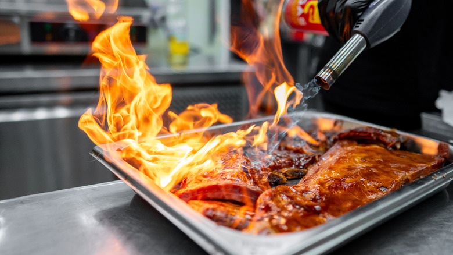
(1) Quick one: depth of the torch nozzle, in centimetres? No need to be exact. Answer in JSON.
Solution: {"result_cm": 56}
(2) Give the depth of the glazed rib near (338,186) relative to the camera. Use centimetres. No need to be exact. Answer in JSON.
Solution: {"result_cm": 49}
(3) Determine whether the spot at pixel (438,200) is located at a distance greater than 30 centimeters from the camera. Answer in JSON.
Solution: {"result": true}
